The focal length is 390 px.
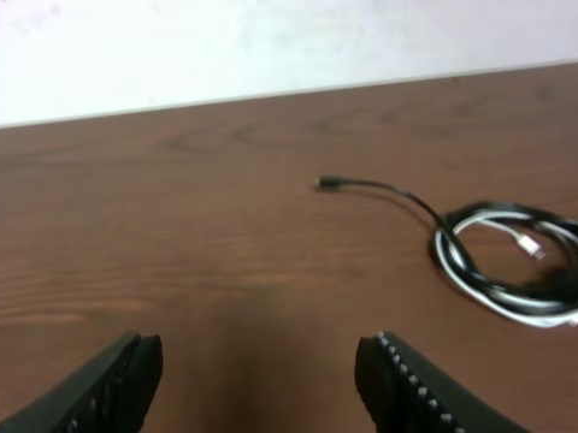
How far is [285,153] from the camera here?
0.481 meters

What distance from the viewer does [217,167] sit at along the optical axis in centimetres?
46.1

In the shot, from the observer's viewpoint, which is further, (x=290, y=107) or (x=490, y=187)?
(x=290, y=107)

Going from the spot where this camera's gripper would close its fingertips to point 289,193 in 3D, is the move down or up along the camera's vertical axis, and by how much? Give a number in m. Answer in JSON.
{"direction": "up", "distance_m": 0.059}

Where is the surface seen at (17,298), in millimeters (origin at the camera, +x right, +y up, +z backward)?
(-238, -72, -323)

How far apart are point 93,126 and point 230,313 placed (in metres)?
0.370

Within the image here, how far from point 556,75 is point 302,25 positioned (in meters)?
0.408

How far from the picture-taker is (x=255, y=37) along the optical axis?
0.532 meters

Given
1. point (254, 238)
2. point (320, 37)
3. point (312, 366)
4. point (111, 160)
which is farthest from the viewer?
point (320, 37)

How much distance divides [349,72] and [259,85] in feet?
0.452

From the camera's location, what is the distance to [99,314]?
12.36 inches

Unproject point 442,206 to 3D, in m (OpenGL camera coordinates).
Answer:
(0.156, 0.010, -0.413)

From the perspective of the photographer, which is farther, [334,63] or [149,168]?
[334,63]

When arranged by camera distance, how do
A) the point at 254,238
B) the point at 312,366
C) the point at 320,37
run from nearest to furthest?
the point at 312,366 < the point at 254,238 < the point at 320,37

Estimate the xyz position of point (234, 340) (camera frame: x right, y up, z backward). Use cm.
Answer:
(-4.3, -9.7, -30.1)

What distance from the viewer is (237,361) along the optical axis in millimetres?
289

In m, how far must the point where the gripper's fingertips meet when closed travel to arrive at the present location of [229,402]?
0.199

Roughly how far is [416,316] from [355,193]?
6.09 inches

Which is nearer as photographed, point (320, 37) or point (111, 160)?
point (111, 160)

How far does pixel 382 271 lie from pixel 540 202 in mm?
197

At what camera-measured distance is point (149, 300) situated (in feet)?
1.068

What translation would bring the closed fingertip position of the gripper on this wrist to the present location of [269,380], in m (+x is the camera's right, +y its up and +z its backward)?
(-0.006, -0.084, -0.184)

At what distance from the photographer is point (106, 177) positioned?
0.447 meters

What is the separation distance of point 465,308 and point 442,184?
160 millimetres

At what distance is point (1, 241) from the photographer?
14.64 inches

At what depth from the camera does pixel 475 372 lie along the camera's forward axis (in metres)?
0.287

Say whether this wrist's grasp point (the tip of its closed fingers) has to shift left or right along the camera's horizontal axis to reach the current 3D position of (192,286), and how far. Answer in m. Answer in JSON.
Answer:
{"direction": "left", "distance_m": 0.077}
